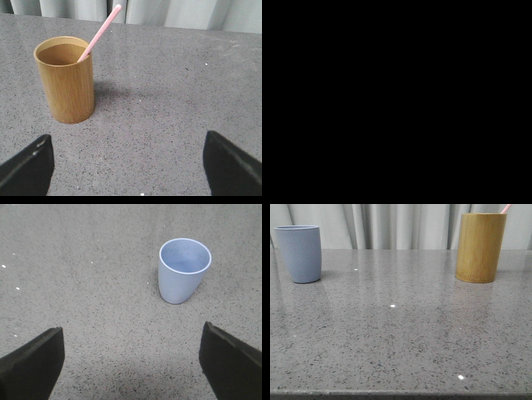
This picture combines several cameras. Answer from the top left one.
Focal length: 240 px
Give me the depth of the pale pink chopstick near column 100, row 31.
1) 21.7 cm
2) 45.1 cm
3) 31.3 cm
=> 3
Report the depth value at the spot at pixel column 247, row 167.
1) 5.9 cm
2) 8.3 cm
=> 2
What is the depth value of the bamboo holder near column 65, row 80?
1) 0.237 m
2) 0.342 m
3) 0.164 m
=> 2
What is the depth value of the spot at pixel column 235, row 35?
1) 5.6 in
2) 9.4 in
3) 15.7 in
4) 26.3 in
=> 4
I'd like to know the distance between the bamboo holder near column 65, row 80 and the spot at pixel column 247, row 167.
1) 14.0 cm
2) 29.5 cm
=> 2
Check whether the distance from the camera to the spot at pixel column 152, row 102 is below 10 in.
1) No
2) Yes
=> 1
